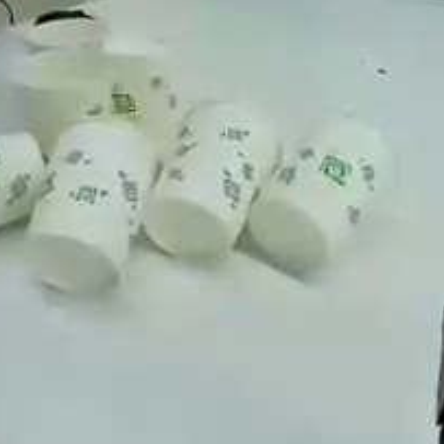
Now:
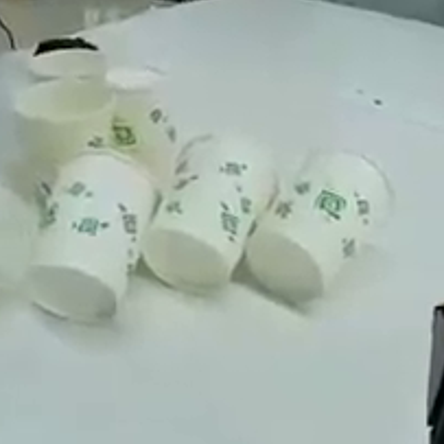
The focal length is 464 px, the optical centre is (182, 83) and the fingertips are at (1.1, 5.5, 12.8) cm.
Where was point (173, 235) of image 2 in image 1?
[175, 203]
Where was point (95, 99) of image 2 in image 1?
[94, 68]
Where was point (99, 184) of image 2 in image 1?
[98, 152]
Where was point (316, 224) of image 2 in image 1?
[320, 190]
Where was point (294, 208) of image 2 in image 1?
[297, 174]
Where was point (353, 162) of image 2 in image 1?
[357, 129]
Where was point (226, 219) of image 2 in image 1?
[228, 186]
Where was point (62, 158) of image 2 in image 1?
[60, 127]
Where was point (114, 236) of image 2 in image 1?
[113, 205]
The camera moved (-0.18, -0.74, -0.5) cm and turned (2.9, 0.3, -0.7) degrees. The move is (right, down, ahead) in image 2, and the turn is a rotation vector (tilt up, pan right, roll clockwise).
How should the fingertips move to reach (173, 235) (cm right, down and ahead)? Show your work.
Same point in image 1: (175, 203)
Lens distortion: small
With the camera's turn undone = (175, 203) rotated by (-2.9, -0.3, 0.7) degrees = (171, 228)
Parallax in y = 228 − 235 = -7 px, too small to triangulate
Depth ≈ 24.4 cm
Right of the camera ≈ -0.5 cm
Down from the camera ≈ 8.3 cm
Offset = (right, down, depth) − fingertips = (-0.5, 8.3, 24.4) − (1.1, 5.5, 12.8) = (-1.6, 2.8, 11.6) cm
Between the fingers? no
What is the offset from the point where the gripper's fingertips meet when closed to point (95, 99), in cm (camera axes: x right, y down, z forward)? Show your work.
Same point in image 1: (94, 68)
Lens distortion: small
With the camera's turn undone = (94, 68) rotated by (-2.9, -0.3, 0.7) degrees = (92, 90)
Parallax in y = 90 − 99 = -9 px, too small to triangulate
Depth ≈ 34.1 cm
Right of the camera = (x − centre x) × depth / focal length = (95 − 182) × 34.1 / 464 = -6.4 cm
Down from the camera = (y − centre y) × depth / focal length = (99 − 83) × 34.1 / 464 = 1.2 cm
Offset = (right, down, depth) − fingertips = (-6.4, 1.2, 34.1) − (1.1, 5.5, 12.8) = (-7.5, -4.3, 21.3) cm
Between the fingers? no
